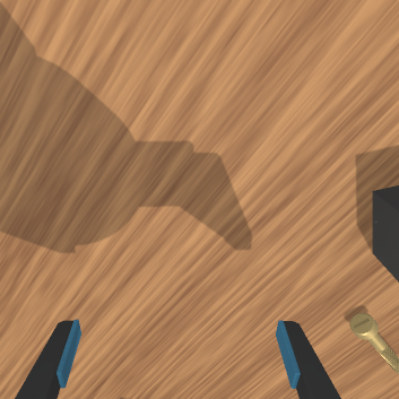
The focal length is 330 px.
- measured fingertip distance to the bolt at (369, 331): 9.6 centimetres
